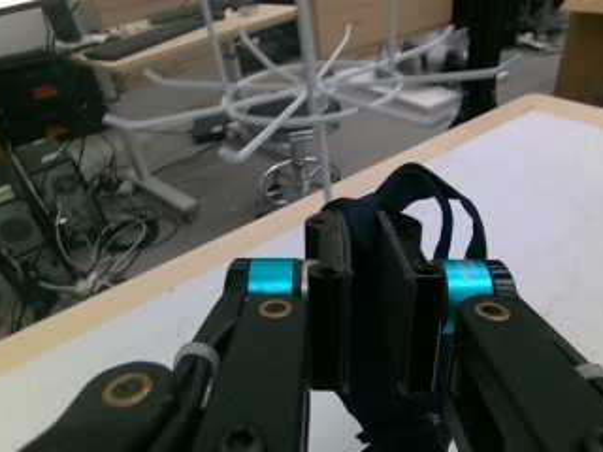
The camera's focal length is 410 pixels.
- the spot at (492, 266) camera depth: 84 millimetres
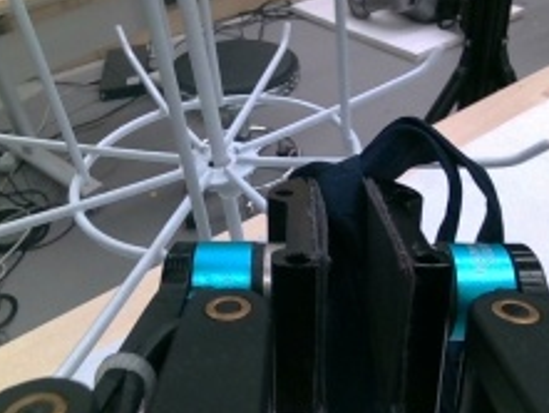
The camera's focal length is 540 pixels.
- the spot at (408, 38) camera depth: 2306 millimetres
